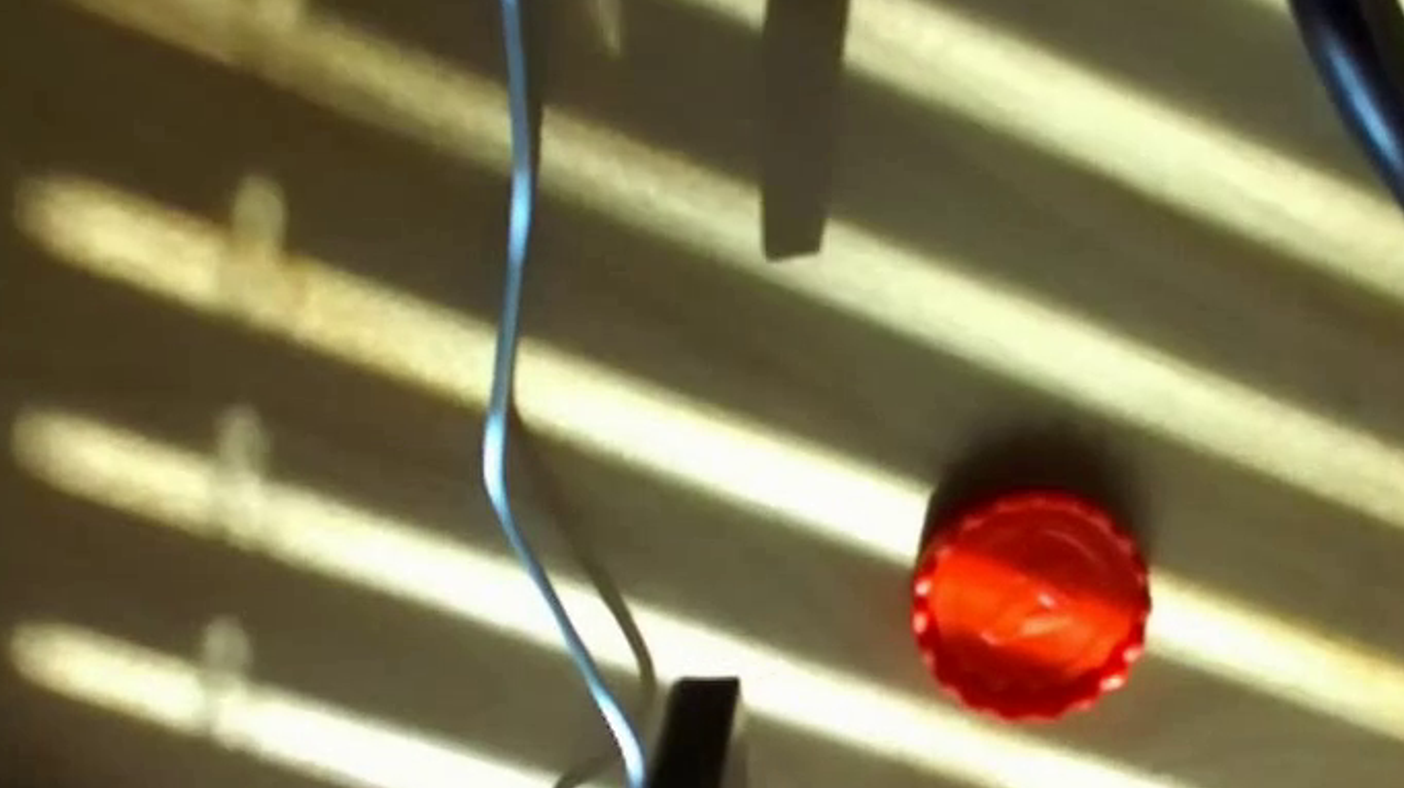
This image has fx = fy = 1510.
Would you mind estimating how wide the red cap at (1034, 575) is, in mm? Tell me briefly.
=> About 31 millimetres, judging by the image.
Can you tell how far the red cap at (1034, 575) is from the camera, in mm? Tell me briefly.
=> Around 194 millimetres.
